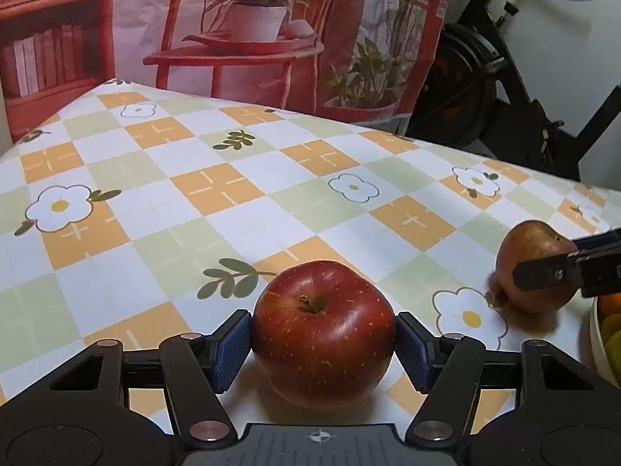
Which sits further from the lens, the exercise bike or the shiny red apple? the exercise bike
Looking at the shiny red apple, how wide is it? approx. 5.6cm
